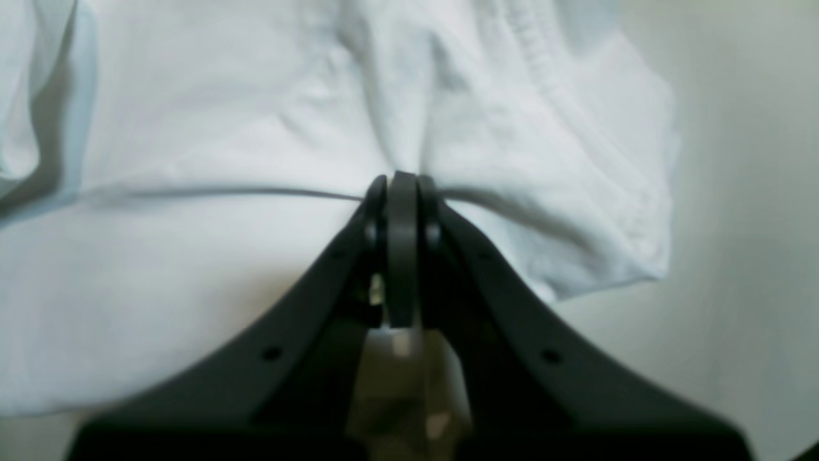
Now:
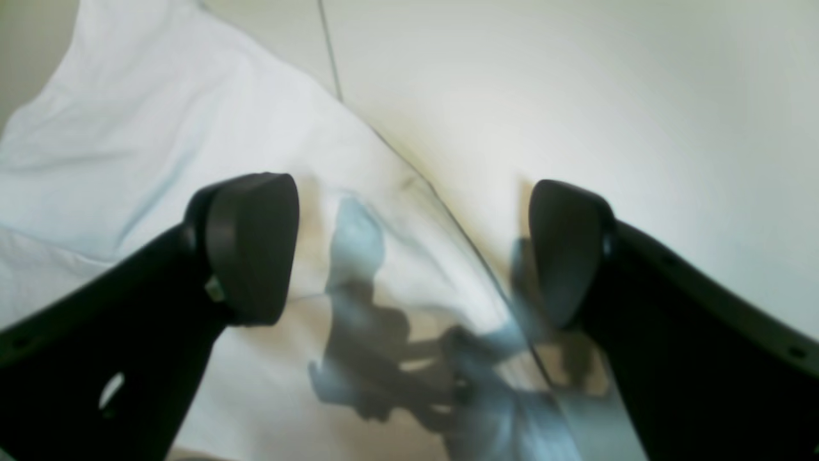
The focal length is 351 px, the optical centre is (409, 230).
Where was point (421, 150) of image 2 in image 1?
out of view
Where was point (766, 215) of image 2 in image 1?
out of view
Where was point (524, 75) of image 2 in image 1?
out of view
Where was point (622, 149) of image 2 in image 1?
out of view
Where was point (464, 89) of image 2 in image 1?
out of view
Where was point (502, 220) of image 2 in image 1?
out of view
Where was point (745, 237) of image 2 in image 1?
out of view
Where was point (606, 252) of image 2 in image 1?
on the gripper
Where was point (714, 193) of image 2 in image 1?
out of view
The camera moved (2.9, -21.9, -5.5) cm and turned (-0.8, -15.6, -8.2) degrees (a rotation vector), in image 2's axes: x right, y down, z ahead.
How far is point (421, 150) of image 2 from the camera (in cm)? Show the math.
In image 1: out of view, so can't triangulate
Estimated depth ≈ 15.1 cm
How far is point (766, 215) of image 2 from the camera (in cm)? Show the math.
In image 1: out of view, so can't triangulate
Estimated depth ≈ 11.6 cm
